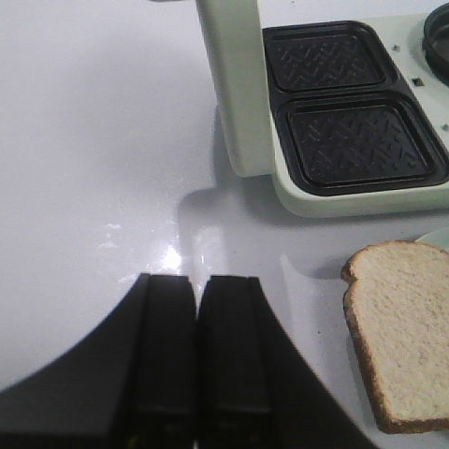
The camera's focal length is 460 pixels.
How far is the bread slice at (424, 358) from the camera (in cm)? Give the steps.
Physical size ≈ 13.8 cm
Opposite edges: (413, 243), (431, 430)
Size in the image = sqrt((431 - 413)^2 + (430 - 243)^2) = 188 px
Depth = focal length * physical size / size in the image = 460 * 13.8 / 188 = 33.8 cm
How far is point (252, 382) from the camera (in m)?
0.077
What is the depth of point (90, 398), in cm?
6.8
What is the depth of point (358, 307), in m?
0.335
